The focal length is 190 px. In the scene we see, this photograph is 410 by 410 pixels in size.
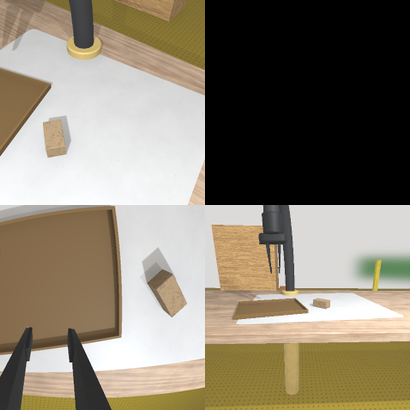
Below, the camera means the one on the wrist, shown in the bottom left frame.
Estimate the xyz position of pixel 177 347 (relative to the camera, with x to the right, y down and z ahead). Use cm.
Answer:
(15.5, 7.6, 36.1)

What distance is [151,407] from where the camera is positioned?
5.206ft

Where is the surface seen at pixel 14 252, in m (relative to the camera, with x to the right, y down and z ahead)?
(-0.108, -0.072, 0.213)

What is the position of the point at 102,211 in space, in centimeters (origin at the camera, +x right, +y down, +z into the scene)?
(0.6, -12.2, 22.4)

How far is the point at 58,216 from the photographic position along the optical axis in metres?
0.211

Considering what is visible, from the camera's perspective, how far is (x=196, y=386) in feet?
1.493

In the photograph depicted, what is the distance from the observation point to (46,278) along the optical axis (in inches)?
9.39

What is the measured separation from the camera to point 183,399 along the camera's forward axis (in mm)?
1697

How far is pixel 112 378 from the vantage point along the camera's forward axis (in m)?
0.350

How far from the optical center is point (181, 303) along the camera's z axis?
28.1 cm

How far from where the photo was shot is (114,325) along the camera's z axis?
29.6cm

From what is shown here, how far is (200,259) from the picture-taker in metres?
0.295
